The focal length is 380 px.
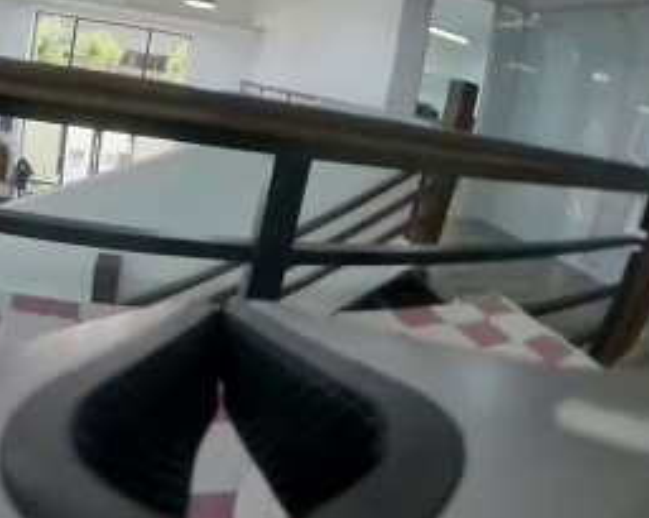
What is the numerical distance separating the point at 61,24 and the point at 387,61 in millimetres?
4382

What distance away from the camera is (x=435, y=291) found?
2595mm

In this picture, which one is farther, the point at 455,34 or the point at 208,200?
the point at 455,34

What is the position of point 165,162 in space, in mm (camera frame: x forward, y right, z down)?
(1774, -790, -455)

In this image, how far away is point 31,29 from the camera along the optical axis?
3502mm

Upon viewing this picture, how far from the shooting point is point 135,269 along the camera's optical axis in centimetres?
193.6

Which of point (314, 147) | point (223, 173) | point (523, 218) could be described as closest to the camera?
point (314, 147)

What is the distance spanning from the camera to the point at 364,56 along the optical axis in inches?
137.15

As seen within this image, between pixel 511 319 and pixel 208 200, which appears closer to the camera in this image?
pixel 511 319

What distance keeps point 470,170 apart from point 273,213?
0.38 meters

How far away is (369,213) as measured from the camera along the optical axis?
8.423 ft

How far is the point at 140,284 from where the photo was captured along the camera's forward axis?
77.52 inches

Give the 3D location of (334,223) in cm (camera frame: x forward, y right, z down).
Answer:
(246.6, 6.6, -21.6)

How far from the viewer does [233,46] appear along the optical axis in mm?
4719

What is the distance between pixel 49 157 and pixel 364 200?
15.460ft

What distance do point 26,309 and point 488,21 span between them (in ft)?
15.85

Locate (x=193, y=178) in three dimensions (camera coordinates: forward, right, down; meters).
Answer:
(1.851, -0.659, -0.390)

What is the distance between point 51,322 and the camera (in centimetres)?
38.4

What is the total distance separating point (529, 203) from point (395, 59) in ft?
6.38

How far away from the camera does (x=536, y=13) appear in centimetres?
355.6

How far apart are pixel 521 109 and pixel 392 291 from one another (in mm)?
2752

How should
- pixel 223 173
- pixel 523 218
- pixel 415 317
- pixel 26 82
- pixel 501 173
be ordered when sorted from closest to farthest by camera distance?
pixel 26 82 → pixel 415 317 → pixel 501 173 → pixel 223 173 → pixel 523 218

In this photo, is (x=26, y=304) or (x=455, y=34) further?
(x=455, y=34)
